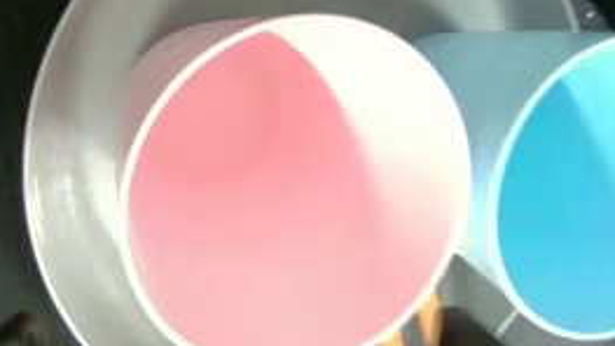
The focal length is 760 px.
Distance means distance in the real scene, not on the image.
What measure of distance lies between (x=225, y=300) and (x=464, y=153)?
63 mm

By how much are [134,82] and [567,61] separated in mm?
111

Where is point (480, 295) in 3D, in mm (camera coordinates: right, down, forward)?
(60, 43, 282)

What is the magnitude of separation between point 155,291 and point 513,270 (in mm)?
92

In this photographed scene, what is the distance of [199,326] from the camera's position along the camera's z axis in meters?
0.166

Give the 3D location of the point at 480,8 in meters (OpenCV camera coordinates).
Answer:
(0.058, -0.056, 0.258)

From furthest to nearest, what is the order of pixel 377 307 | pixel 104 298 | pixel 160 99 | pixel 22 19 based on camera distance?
pixel 104 298, pixel 22 19, pixel 377 307, pixel 160 99

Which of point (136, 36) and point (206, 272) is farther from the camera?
point (136, 36)

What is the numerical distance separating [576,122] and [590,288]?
0.159 feet

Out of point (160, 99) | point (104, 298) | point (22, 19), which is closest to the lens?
point (160, 99)

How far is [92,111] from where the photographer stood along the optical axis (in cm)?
21.8

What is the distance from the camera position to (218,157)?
0.775 feet

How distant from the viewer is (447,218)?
17.6cm

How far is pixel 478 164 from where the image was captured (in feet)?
0.586

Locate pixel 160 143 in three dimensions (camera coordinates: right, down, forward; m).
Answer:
(-0.045, -0.009, 0.229)

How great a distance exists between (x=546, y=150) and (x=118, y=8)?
0.132m

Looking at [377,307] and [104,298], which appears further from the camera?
[104,298]

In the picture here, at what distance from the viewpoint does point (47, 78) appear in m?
0.195

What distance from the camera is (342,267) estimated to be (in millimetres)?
189

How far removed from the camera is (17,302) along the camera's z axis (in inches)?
9.13

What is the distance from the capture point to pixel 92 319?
0.223m

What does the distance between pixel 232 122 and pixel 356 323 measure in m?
0.084
